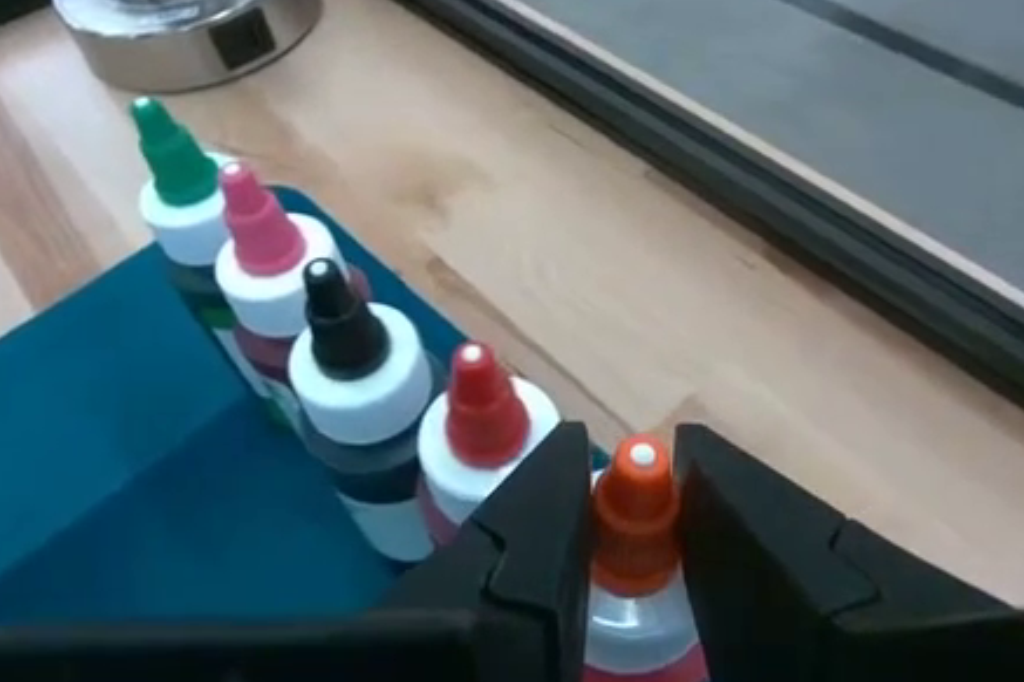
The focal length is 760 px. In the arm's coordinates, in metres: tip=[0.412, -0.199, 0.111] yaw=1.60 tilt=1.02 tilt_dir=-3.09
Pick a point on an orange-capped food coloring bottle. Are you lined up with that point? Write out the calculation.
Orange-capped food coloring bottle: at (631, 563)
Where the gripper would land if it went straight down: (615, 667)
Gap right in the picture: about 0.000 m
Gap up in the picture: about -0.017 m (measured parallel to the ground, though from here the point appears above the landing spot)
Picture right, in the arm's axes = (cos(yaw), sin(yaw)) = (cos(1.60), sin(1.60)) = (-0.029, 1.000)
Picture up, in the arm's axes = (-sin(yaw), cos(yaw)) = (-1.000, -0.029)
Move = gap right * picture right + gap up * picture up = 0.000 * (-0.029, 1.000) + (-0.017) * (-1.000, -0.029) = (0.017, 0.000) m
Goal = tip + move = (0.412, -0.199) + (0.017, 0.000) = (0.429, -0.199) m
Distance to move = sqrt(0.017^2 + 0.000^2) = 0.017 m
Lined up (within 0.02 m)? 0.017 < 0.02, so yes
